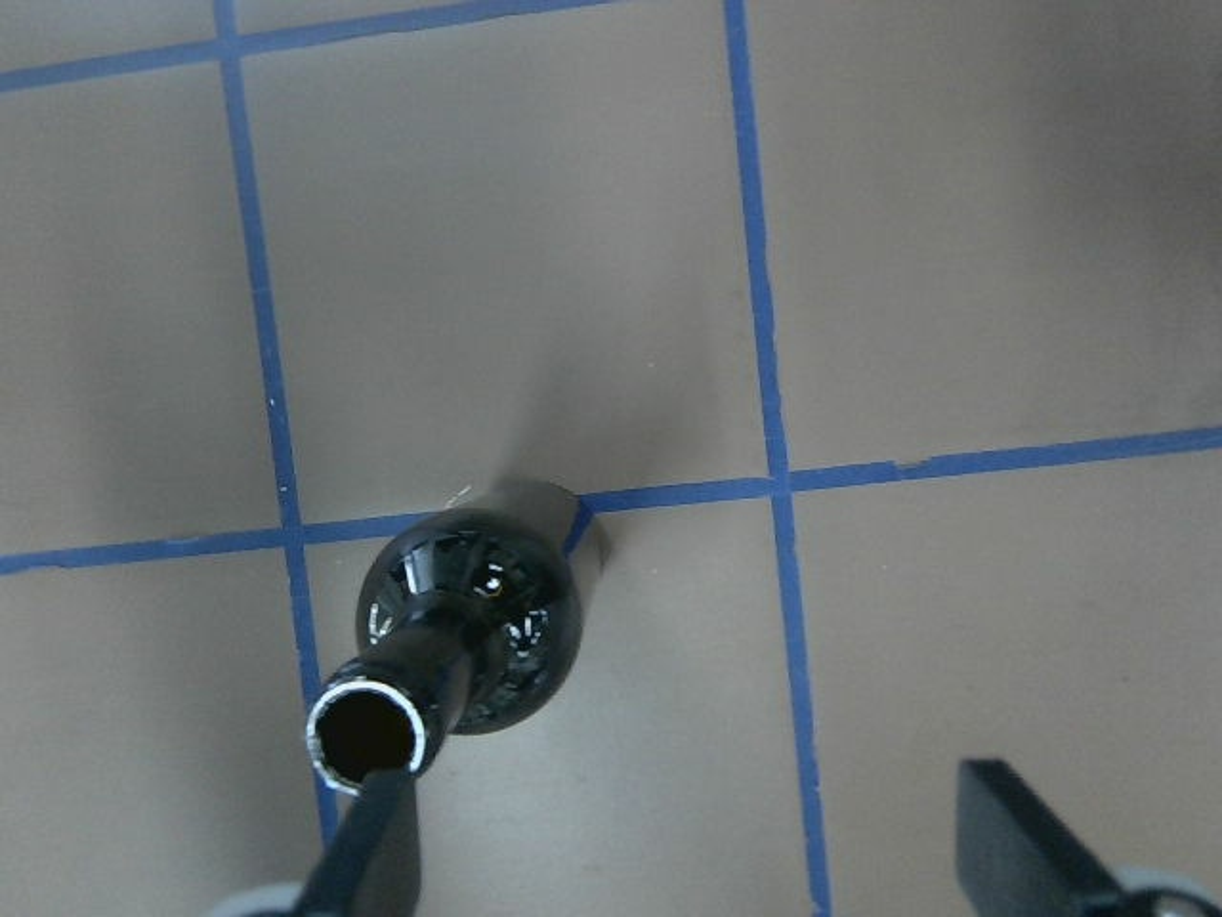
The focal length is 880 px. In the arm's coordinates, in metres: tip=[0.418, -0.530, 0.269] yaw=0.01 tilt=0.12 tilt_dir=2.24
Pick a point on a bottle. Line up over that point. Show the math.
Bottle: at (468, 606)
Spot straight below the gripper: (684, 580)
Offset right in the picture ≈ -0.060 m
Offset up in the picture ≈ 0.019 m, after correcting for the viewing angle (in raw pixels, the point is below the landing spot)
Picture right, in the arm's axes = (cos(yaw), sin(yaw)) = (cos(0.01), sin(0.01)) = (1.000, 0.010)
Picture up, in the arm's axes = (-sin(yaw), cos(yaw)) = (-0.010, 1.000)
Move = offset right * picture right + offset up * picture up = -0.060 * (1.000, 0.010) + 0.019 * (-0.010, 1.000) = (-0.060, 0.018) m
Target = tip + move = (0.418, -0.530) + (-0.060, 0.018) = (0.358, -0.512) m
Length of the move = sqrt((-0.060)^2 + 0.018^2) = 0.063 m
Lined up before moving (within 0.02 m)? 0.063 >= 0.02, so no
